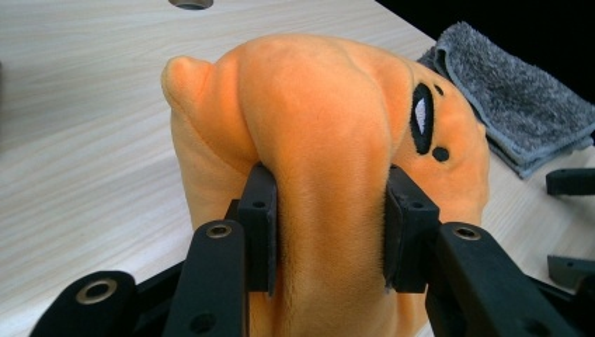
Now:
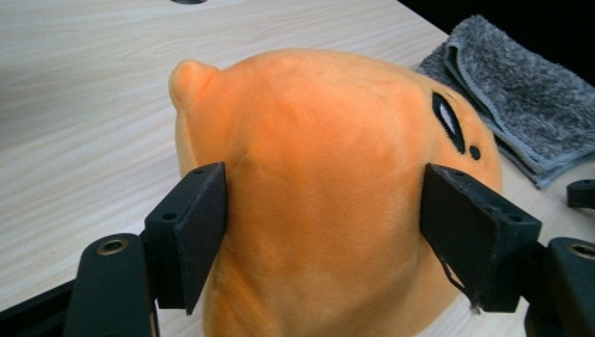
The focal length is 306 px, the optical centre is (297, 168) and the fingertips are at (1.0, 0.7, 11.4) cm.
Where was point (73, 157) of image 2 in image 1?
[92, 150]
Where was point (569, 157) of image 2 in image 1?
[547, 150]
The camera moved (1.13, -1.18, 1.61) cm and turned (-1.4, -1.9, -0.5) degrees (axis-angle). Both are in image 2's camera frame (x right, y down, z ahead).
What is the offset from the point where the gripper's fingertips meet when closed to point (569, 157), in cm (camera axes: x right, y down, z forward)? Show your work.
Same point in image 1: (547, 150)
Lens distortion: small
Corrected for the turn = (547, 150) rotated by (1.4, 1.9, 0.5) degrees = (565, 144)
Parallax in y = 144 - 157 = -13 px
Pixels from centre = 144 - 168 = -24 px
Depth = (focal length * move down - pixels from centre * move ahead) / parallax = (306 * (-1.18) - (-24) * 1.61) / (-13) = (-361.08 - (-38.64)) / (-13) = -322.44 / (-13) = 24.8 cm
Right of the camera ~ 22.3 cm
Down from the camera ~ -0.9 cm
From the fingertips = (right, down, depth) - fingertips = (22.3, -0.9, 24.8) - (1.0, 0.7, 11.4) = (21.3, -1.6, 13.4) cm
Between the fingers? no
